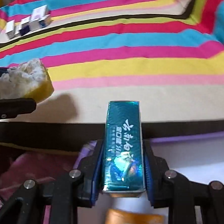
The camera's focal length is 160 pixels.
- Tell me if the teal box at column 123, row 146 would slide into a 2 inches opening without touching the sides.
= Yes.
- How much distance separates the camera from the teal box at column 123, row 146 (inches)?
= 3.7
